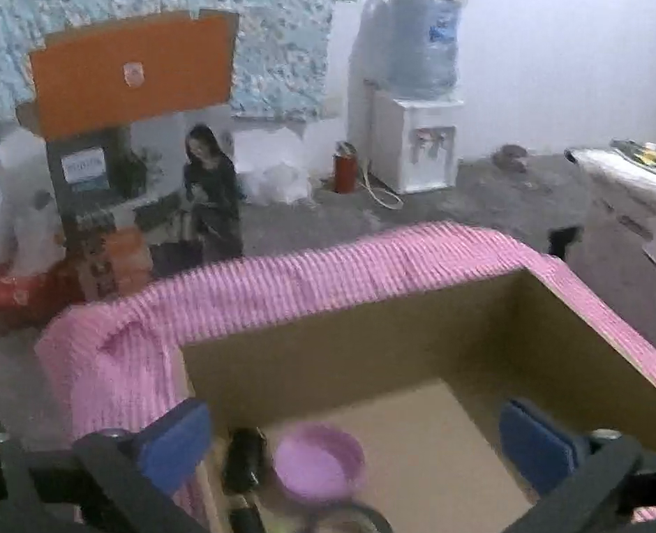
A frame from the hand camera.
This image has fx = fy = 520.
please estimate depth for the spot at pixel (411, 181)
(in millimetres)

1933 millimetres.

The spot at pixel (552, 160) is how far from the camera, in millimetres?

2290 millimetres.

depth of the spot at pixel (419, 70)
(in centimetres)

174.2 centimetres.

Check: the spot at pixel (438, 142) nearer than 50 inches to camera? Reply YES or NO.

NO.

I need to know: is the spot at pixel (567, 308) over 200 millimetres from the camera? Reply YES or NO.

YES.

